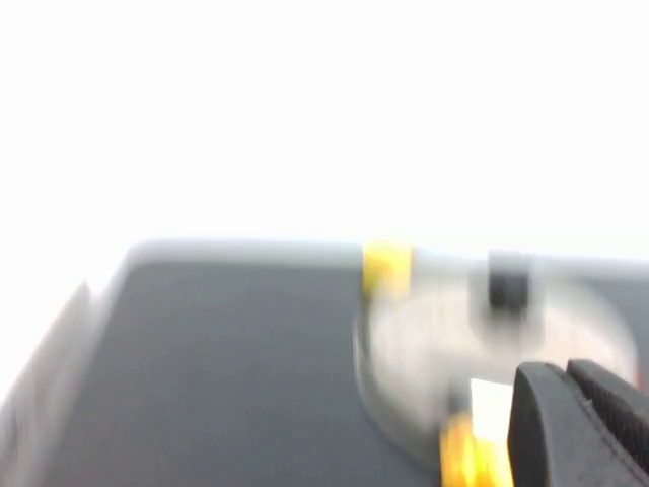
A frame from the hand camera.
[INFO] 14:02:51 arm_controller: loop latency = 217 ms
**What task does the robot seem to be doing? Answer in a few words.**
Possibly handling small objects; too blurry to be sure.

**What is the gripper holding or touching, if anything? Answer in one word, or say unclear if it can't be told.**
Unclear

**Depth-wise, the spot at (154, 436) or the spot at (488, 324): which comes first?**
The spot at (154, 436).

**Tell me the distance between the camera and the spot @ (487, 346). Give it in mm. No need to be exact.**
519 millimetres.

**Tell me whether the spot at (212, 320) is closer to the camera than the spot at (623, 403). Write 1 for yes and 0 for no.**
0

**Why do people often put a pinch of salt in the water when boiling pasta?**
They add salt so that the pasta has more flavour.

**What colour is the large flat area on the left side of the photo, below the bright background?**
It is dark grey.

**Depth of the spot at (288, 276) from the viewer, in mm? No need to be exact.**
614 millimetres.

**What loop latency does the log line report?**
The log line reports a loop latency of 217 ms.

